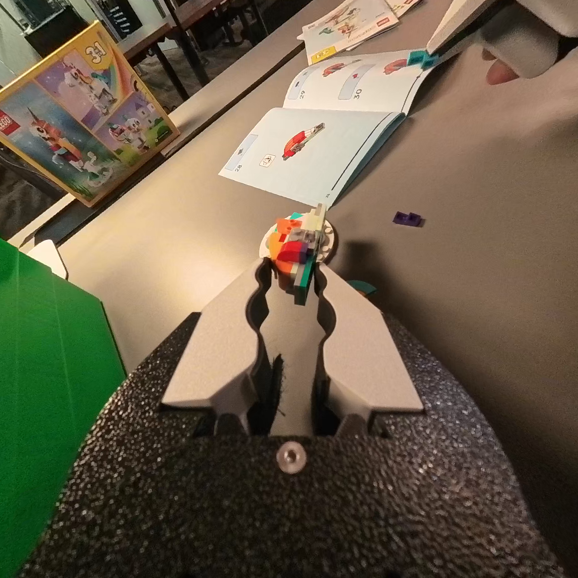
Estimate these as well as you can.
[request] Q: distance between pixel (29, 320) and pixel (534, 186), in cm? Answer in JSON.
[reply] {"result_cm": 33.3}
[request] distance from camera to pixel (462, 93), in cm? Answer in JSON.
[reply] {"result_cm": 22.2}
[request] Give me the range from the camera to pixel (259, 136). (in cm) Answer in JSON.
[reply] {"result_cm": 29.7}
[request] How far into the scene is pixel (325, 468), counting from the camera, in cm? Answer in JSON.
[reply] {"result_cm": 4.8}
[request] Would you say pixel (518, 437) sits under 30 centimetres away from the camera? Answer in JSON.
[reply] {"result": true}
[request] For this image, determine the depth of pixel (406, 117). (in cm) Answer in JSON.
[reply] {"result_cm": 23.3}
